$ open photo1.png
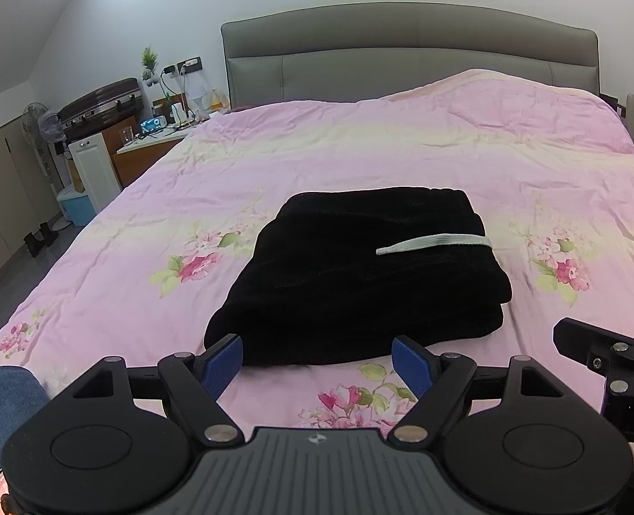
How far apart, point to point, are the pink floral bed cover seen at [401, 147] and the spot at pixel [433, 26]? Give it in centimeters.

88.8 centimeters

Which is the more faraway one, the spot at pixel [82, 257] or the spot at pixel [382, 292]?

the spot at pixel [82, 257]

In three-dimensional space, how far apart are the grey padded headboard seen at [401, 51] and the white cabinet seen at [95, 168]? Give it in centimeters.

191.7 centimeters

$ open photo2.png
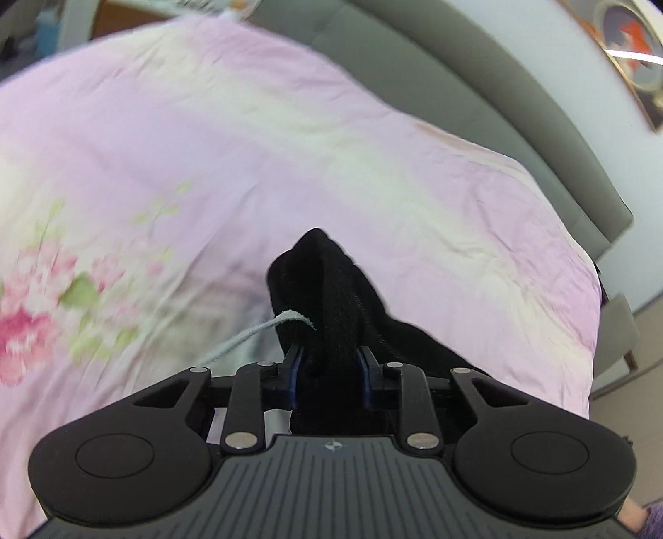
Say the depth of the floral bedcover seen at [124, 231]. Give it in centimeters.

26.6 centimeters

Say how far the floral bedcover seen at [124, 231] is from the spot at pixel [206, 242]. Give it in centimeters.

9.5 centimeters

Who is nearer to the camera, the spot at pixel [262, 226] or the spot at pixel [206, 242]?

the spot at pixel [206, 242]

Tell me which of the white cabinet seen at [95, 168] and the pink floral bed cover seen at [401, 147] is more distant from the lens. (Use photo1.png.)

the white cabinet

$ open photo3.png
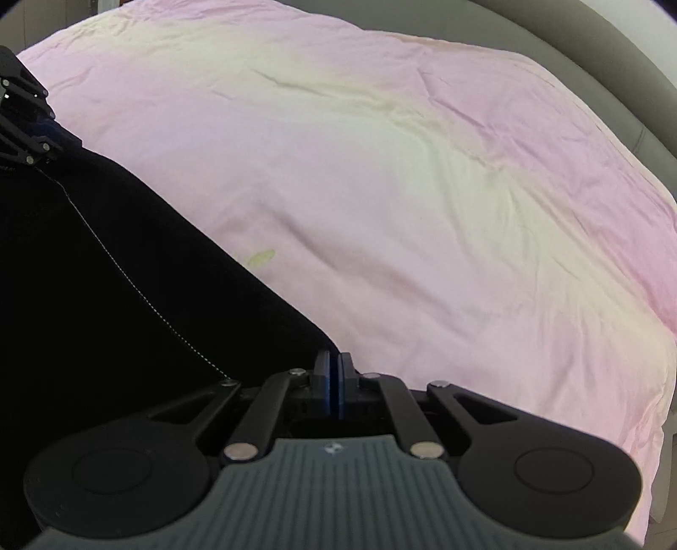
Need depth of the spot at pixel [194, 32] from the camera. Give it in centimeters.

47.2 centimeters

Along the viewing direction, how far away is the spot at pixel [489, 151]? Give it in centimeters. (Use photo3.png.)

40.4 centimeters

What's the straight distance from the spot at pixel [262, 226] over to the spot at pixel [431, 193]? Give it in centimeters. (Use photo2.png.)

47.7 centimeters

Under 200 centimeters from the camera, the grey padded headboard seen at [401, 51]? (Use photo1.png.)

yes

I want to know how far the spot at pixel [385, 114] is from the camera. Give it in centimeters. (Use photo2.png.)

78.8 centimeters

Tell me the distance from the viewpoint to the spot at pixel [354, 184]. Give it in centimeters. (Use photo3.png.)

28.3 centimeters

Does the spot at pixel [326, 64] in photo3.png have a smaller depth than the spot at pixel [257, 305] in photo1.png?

no

